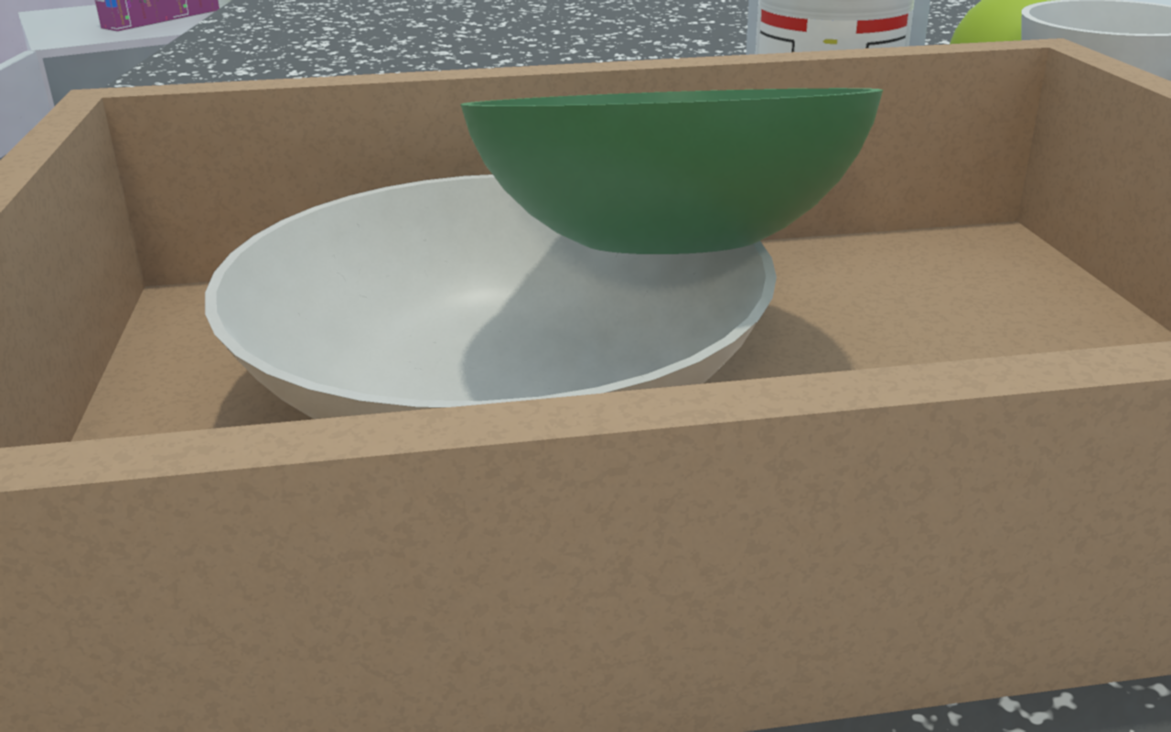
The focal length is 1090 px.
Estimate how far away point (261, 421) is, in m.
0.33
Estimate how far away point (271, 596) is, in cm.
18.9
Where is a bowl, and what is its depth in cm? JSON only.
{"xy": [469, 306], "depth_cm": 38.0}
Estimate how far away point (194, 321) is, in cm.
38.8
